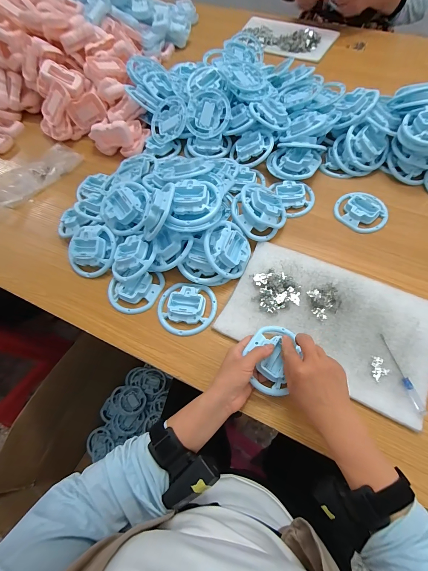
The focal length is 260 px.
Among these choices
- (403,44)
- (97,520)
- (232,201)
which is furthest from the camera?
(403,44)

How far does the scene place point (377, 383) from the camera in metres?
0.364

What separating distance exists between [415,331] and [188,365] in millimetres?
374

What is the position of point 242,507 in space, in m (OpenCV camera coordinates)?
(0.040, 0.317, 0.342)

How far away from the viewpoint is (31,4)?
0.765 m

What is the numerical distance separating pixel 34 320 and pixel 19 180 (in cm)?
58.1

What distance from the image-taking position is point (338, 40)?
33.16 inches

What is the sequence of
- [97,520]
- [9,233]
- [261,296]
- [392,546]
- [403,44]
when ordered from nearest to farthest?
[392,546] → [97,520] → [261,296] → [9,233] → [403,44]

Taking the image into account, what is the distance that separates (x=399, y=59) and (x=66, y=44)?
937 mm

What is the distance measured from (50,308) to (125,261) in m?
0.164

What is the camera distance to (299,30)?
846 mm

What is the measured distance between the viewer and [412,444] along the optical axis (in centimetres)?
32.5

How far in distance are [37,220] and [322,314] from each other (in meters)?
0.625

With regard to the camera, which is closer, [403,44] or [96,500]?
[96,500]

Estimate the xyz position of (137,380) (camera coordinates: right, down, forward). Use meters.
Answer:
(-0.298, 0.378, 1.021)

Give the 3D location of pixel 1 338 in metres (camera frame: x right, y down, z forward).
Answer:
(-0.721, 0.189, 0.939)

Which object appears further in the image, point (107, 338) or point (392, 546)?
point (107, 338)

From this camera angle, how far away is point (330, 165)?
59.1 centimetres

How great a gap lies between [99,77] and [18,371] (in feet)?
3.721

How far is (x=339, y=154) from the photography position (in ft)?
1.907

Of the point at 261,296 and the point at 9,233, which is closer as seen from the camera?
the point at 261,296

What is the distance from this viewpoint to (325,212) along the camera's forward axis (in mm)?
538

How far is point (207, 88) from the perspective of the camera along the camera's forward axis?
0.629m
